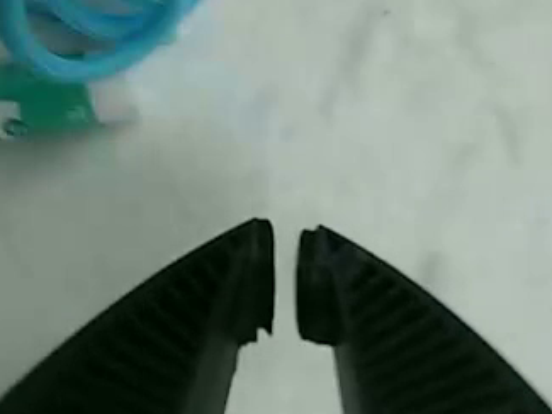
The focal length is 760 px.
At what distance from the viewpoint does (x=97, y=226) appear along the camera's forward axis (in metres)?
0.21

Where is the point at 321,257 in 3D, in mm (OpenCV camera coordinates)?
(8, 8, 127)

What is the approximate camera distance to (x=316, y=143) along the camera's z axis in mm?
210

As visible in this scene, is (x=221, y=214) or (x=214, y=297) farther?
(x=221, y=214)

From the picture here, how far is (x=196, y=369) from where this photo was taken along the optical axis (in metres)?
0.10

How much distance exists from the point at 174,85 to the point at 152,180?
2.8 centimetres

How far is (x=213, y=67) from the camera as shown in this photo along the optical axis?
0.712 feet

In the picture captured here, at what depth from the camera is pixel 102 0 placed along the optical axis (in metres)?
0.21

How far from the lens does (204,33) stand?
219 mm

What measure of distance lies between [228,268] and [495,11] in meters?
0.14

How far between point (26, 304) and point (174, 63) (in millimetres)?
75

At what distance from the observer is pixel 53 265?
0.20 m

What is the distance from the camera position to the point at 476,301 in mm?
197

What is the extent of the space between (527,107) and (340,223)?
63 millimetres

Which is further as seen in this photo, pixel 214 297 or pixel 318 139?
pixel 318 139

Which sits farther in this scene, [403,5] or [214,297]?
[403,5]

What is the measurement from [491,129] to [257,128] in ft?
0.21

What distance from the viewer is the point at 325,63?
216 millimetres

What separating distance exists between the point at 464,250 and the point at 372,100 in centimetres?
4.9

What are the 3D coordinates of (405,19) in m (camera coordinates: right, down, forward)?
(0.038, -0.055, 0.219)

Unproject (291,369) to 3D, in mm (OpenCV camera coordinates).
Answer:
(4, 40, 195)
